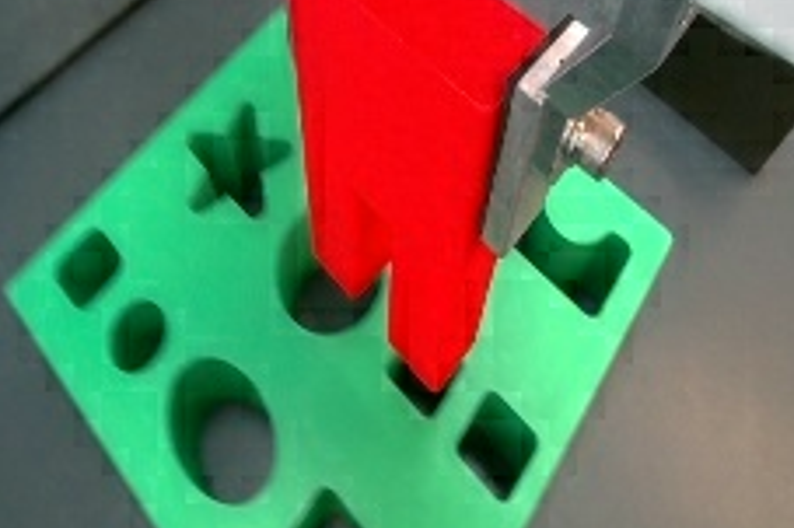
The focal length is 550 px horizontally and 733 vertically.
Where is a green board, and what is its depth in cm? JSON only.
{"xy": [176, 295], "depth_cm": 25.8}
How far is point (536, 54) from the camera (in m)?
0.115
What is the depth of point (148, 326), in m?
0.272
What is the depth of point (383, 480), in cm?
22.5
